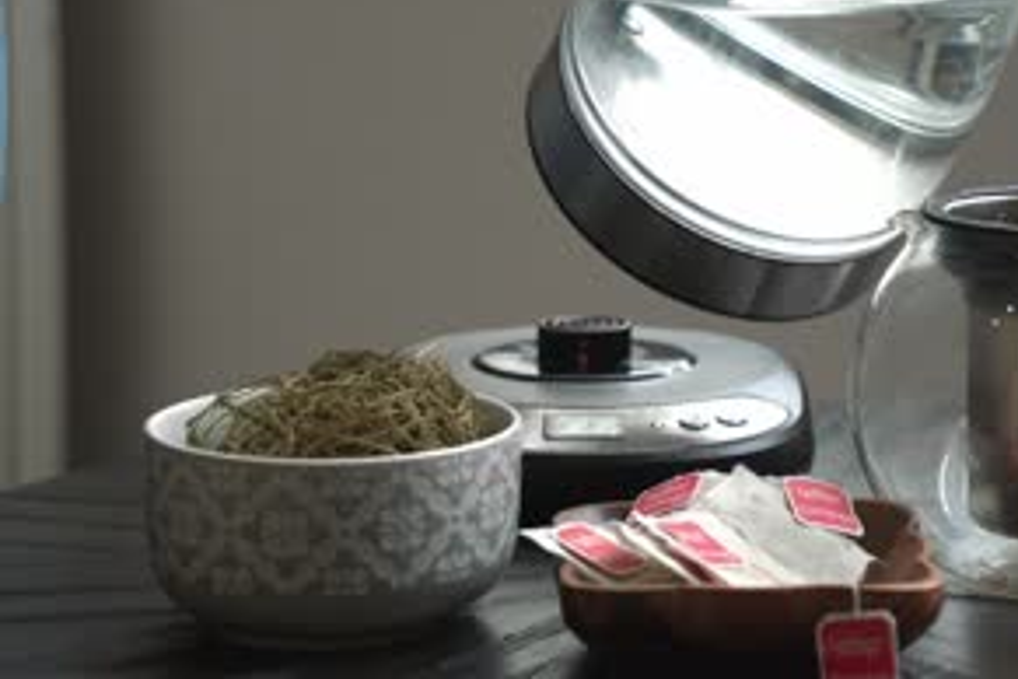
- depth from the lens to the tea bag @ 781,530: 1270 millimetres
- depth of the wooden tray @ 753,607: 1213 millimetres
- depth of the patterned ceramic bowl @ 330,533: 1228 millimetres
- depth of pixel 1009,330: 1301 millimetres
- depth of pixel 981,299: 1311 millimetres
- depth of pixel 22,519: 1383 millimetres
